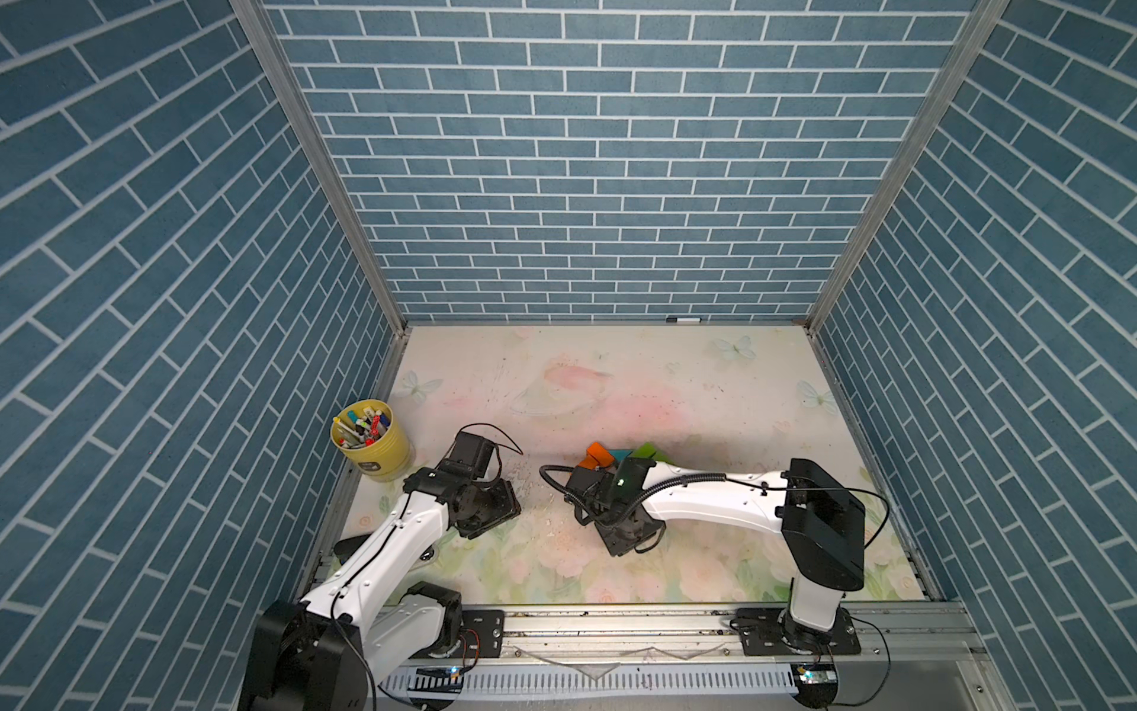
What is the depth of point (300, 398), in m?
0.85
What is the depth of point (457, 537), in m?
0.86
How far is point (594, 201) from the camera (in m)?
0.98
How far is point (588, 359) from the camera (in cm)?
115.4
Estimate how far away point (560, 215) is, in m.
1.01
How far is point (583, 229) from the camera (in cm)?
103.9
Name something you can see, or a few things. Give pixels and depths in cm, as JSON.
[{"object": "yellow pen cup", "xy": [368, 433], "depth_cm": 90.0}, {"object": "aluminium front rail", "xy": [685, 657], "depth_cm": 73.5}]
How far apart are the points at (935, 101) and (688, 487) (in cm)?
86.7
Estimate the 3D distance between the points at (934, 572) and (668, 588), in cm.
53.5
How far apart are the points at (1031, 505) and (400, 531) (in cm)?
90.0
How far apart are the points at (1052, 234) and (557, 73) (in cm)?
81.4
